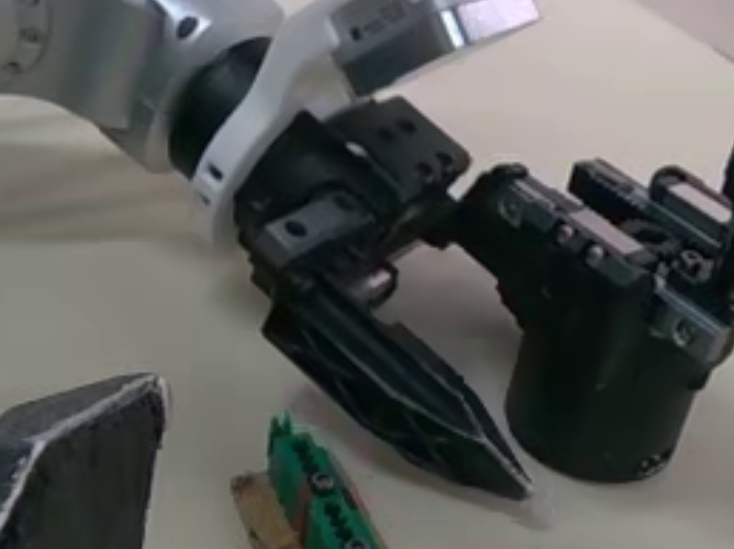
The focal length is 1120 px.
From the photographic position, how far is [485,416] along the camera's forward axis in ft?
0.902

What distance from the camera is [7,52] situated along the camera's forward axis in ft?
0.998

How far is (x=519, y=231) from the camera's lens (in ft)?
0.919

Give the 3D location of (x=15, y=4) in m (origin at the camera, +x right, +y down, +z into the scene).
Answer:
(-0.089, -0.070, 0.298)

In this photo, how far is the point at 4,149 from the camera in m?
0.378

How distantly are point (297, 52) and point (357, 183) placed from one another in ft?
0.118

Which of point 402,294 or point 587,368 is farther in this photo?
point 402,294

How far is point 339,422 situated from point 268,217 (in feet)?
0.180

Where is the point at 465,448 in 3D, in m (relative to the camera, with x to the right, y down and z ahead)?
(0.024, 0.042, 0.269)

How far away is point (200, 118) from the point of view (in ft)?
1.012

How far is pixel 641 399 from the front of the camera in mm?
268

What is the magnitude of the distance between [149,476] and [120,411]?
1.2cm

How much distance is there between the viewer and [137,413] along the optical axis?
10.0 cm

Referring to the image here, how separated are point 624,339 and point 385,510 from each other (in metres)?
0.069

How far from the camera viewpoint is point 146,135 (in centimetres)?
32.4

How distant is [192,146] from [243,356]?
60 millimetres

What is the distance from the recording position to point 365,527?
241mm

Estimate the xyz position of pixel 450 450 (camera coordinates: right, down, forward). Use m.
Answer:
(0.021, 0.043, 0.271)

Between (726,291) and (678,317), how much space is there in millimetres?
13
